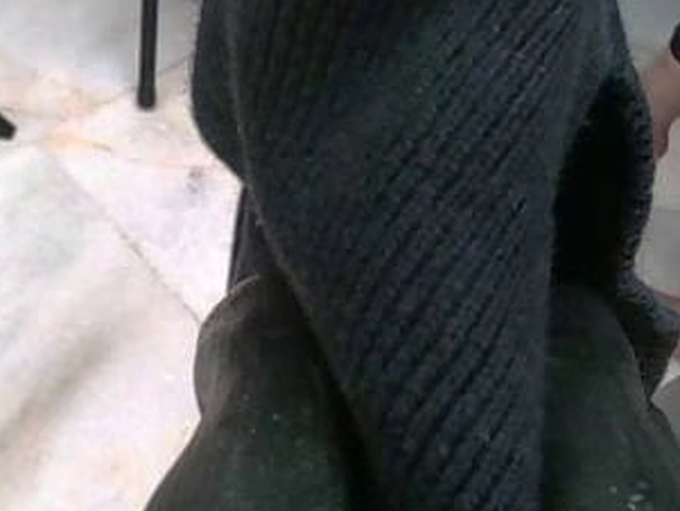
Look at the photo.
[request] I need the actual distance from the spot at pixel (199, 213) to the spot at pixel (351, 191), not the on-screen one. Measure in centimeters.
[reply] Approx. 98.5 centimeters.
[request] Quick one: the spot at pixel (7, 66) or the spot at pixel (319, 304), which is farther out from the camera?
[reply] The spot at pixel (7, 66).
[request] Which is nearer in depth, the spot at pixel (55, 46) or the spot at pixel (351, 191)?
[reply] The spot at pixel (351, 191).
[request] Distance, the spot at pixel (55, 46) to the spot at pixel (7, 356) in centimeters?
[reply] Approx. 45.4 centimeters.
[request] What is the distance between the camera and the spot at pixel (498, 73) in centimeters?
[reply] Approx. 6.1 centimeters.
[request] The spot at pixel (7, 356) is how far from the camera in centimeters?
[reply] Approx. 90.8 centimeters.
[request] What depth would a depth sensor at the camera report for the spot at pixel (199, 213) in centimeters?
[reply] Approx. 103.3 centimeters.
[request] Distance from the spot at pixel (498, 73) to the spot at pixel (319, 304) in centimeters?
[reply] Approx. 2.0 centimeters.
